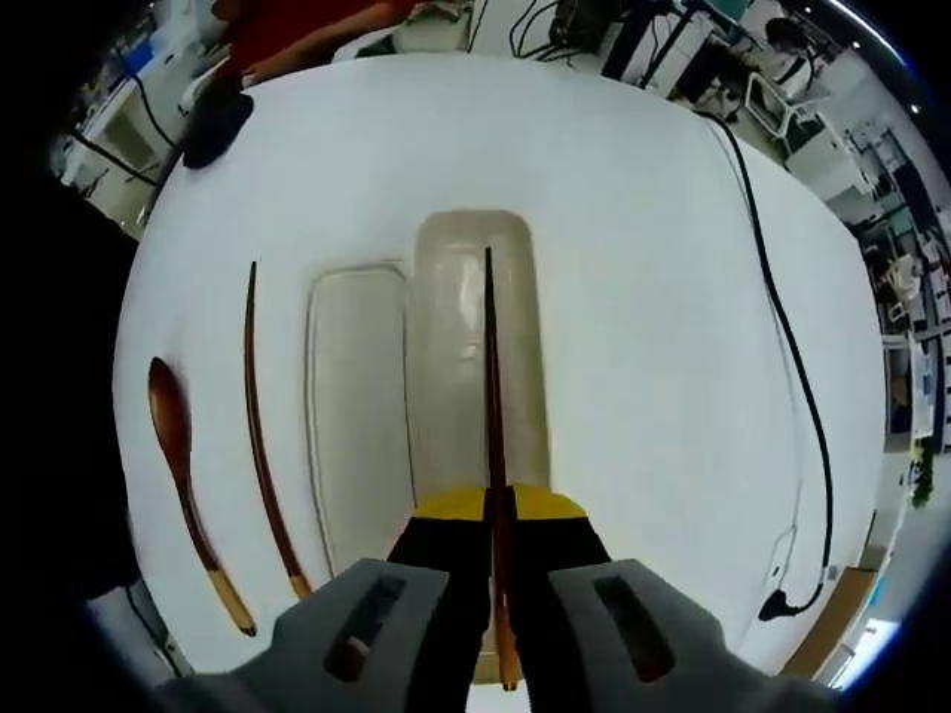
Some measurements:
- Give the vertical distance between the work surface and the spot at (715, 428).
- 0 mm
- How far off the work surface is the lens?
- 144 mm
